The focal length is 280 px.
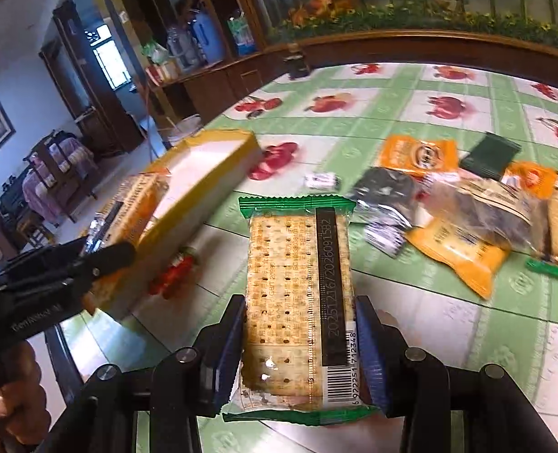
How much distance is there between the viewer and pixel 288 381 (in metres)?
0.09

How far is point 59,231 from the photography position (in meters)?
2.59

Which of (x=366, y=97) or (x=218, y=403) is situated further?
(x=366, y=97)

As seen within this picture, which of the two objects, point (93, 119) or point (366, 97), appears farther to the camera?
point (93, 119)

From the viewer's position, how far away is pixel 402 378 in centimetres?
6.5

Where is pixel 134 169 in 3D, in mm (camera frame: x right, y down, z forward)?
(-1654, -645, 2834)

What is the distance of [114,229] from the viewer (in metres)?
0.19

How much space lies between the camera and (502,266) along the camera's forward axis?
0.17 metres

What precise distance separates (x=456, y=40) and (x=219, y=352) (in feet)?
4.31

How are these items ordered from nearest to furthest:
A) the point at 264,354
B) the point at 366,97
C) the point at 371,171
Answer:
the point at 264,354, the point at 371,171, the point at 366,97

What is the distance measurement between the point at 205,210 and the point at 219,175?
4.6 cm

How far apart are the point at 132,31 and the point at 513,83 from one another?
2338 mm

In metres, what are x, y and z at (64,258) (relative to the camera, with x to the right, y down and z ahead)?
(-0.180, 0.026, 0.181)

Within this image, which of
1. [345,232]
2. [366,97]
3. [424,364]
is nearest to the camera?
[424,364]

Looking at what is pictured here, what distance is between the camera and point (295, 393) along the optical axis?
89mm

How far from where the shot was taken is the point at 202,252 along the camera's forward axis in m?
0.29

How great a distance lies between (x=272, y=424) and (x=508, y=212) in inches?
8.27

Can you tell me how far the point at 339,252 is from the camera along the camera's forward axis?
12.3cm

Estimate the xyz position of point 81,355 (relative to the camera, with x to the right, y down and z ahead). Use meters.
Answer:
(-0.232, 0.147, 0.238)

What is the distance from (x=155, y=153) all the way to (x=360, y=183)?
8.152ft

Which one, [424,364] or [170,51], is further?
[170,51]

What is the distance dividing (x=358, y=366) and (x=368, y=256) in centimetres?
13.9

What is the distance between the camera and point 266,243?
13.0 cm
